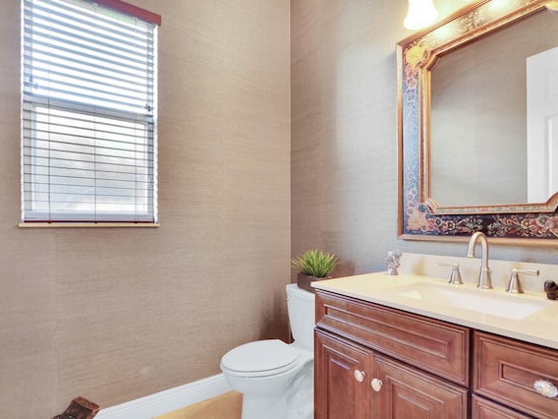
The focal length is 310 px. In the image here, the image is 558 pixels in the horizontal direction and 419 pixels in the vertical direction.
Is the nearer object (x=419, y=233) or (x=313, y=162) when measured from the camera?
(x=419, y=233)

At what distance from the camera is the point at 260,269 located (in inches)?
84.5

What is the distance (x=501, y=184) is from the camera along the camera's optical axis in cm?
123

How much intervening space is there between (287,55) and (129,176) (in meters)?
1.42

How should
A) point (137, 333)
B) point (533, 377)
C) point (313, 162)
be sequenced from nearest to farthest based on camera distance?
point (533, 377)
point (137, 333)
point (313, 162)

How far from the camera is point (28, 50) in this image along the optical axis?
57.9 inches

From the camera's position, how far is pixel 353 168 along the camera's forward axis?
1811 millimetres

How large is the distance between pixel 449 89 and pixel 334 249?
103cm

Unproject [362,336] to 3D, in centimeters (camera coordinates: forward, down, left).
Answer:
(109, 44, -29)

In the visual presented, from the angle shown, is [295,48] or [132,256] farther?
[295,48]

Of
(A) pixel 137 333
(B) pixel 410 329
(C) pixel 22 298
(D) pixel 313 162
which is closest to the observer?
(B) pixel 410 329

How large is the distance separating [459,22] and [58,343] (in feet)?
7.71

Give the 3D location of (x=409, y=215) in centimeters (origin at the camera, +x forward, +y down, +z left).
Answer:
(151, 3, -63)

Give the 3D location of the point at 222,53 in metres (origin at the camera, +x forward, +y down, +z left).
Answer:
(2.00, -0.99, 0.36)

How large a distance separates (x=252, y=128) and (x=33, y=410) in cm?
189

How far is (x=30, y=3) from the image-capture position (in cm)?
148

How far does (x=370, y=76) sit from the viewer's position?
67.7 inches

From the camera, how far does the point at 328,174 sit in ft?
6.47

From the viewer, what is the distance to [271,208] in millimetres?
2209

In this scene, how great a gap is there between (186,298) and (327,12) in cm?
198

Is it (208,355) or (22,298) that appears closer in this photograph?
(22,298)

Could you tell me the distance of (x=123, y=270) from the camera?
1.68 metres

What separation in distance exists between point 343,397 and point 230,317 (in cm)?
102
